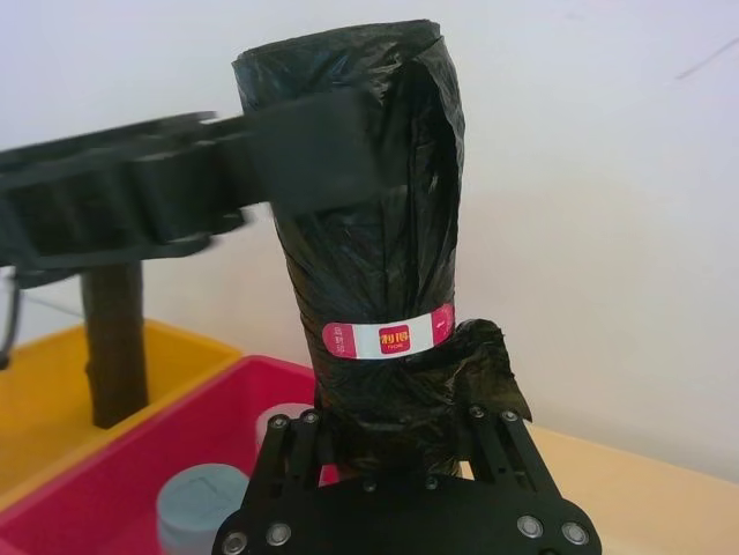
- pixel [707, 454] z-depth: 31 centimetres
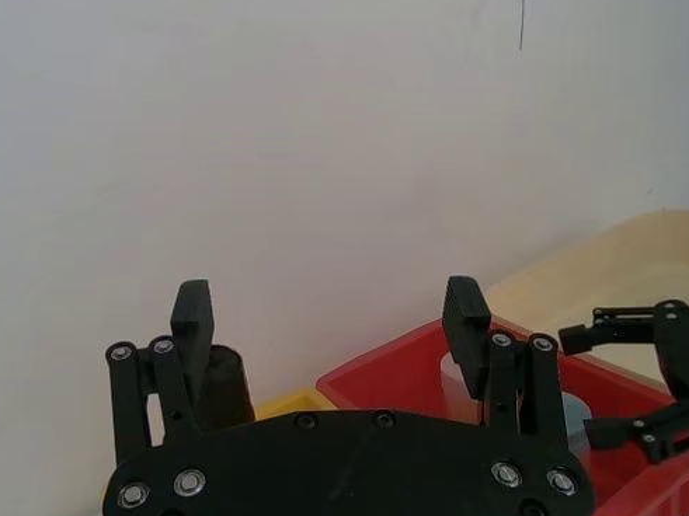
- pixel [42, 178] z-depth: 37 centimetres
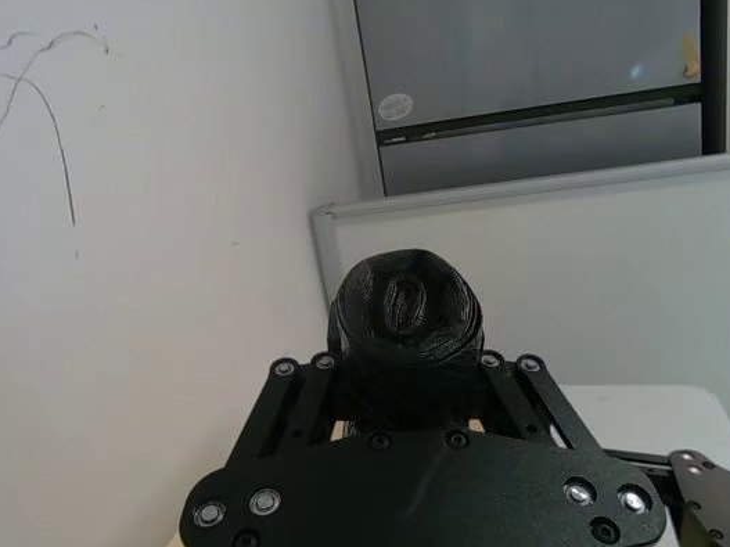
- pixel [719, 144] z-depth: 99 centimetres
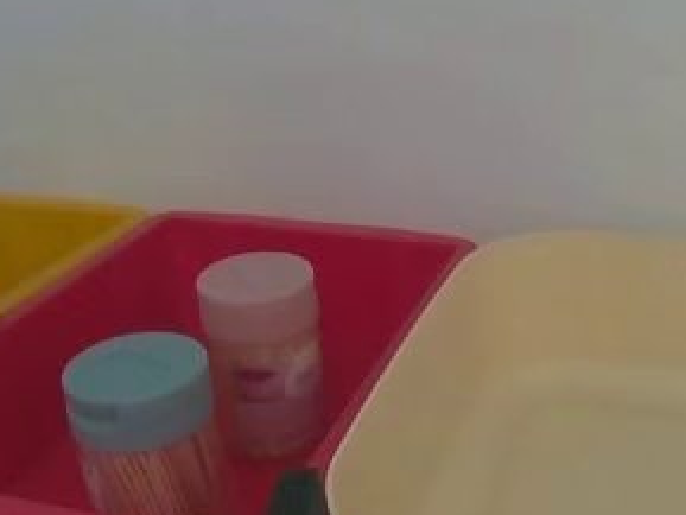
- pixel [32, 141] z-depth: 59 centimetres
